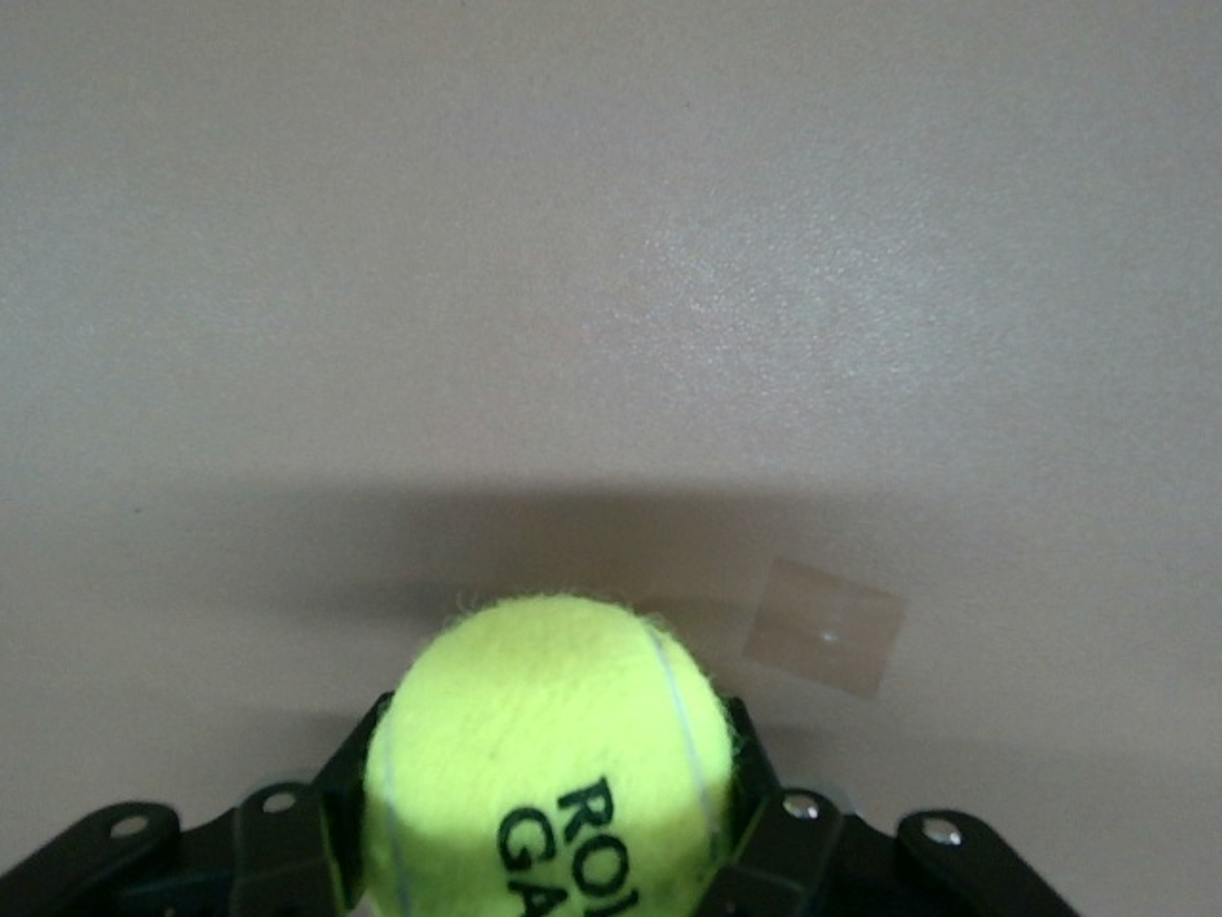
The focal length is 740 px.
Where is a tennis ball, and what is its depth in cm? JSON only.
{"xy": [548, 772], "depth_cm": 10.7}
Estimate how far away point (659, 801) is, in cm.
10.8
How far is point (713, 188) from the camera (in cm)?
15.5
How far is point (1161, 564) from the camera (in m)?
0.148
